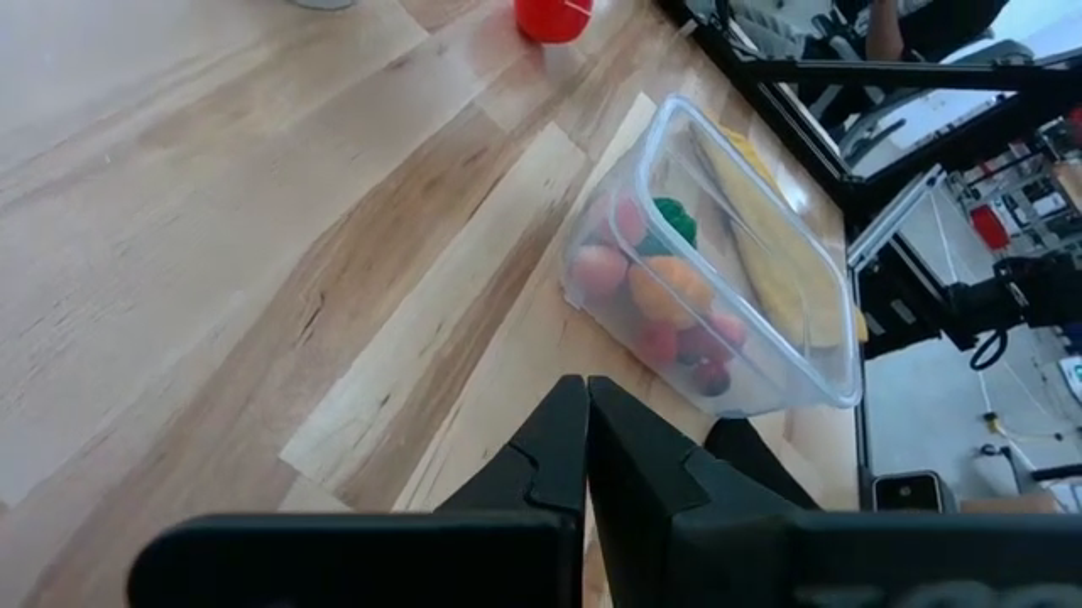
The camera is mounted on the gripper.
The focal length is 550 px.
- Could you tell me whether the small pink fruit at 599,264 would fit into a gap 12 mm wide?
= no
